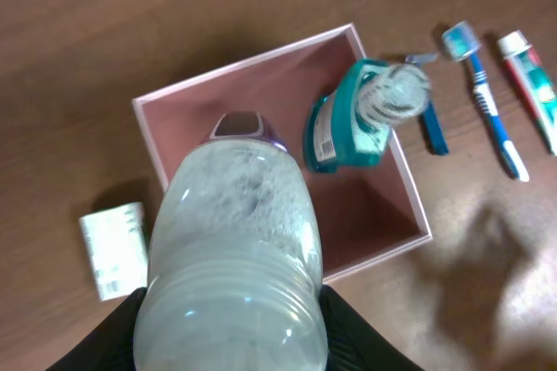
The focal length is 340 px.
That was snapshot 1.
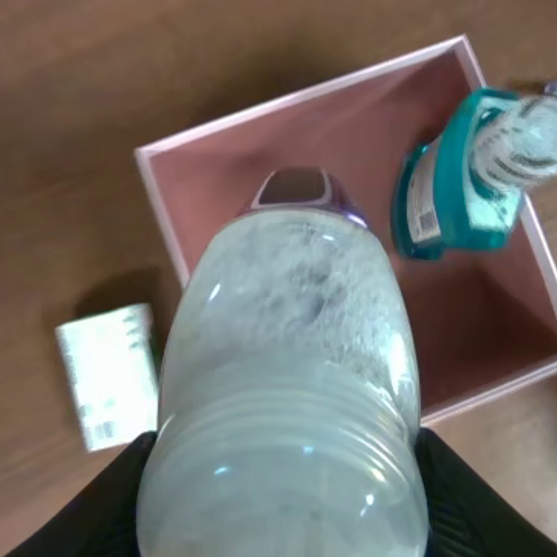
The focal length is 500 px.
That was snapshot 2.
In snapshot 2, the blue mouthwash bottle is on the right.
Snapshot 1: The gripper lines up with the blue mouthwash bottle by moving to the right.
